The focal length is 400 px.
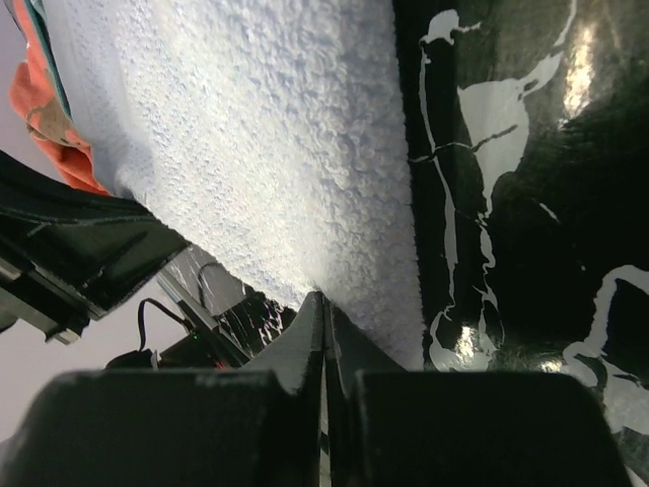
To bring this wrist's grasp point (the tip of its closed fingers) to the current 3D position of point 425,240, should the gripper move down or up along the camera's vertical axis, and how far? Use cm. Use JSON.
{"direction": "up", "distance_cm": 2.1}

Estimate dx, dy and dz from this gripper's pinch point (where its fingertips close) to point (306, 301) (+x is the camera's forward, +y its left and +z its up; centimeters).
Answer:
(-2.1, 0.5, 0.2)

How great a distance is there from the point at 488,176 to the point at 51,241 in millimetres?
228

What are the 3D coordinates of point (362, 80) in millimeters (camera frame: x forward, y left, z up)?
(80, -7, 34)

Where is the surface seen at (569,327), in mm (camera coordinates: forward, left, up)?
(81, -49, -16)

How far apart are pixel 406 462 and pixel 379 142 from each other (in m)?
0.067

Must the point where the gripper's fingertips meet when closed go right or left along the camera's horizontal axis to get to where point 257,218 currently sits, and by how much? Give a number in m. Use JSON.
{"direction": "left", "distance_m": 0.024}

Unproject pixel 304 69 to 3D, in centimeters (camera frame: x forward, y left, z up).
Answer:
(8.8, 0.5, 3.9)

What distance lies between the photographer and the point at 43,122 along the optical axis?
0.458 metres

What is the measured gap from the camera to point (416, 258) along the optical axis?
4.14 inches

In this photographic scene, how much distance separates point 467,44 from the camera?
2.68 inches

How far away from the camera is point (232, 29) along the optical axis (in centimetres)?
10.2

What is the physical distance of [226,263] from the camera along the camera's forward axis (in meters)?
0.188

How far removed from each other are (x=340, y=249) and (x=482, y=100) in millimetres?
52

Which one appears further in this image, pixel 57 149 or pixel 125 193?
pixel 57 149

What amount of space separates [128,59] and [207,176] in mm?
62

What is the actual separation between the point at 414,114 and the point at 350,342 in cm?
5.4

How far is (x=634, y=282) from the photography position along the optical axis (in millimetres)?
66

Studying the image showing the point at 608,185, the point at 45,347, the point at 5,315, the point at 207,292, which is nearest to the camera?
the point at 608,185

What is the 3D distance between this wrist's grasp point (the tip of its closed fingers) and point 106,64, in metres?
0.151

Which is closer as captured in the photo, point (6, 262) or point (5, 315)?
point (6, 262)

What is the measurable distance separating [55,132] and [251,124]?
0.458m

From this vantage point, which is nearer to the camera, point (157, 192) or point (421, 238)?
point (421, 238)

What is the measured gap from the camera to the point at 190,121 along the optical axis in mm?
148

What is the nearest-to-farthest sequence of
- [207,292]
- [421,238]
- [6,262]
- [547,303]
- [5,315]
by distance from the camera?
1. [547,303]
2. [421,238]
3. [6,262]
4. [5,315]
5. [207,292]

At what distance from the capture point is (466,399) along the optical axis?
0.106 ft

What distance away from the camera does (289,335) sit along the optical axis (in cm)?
10.0
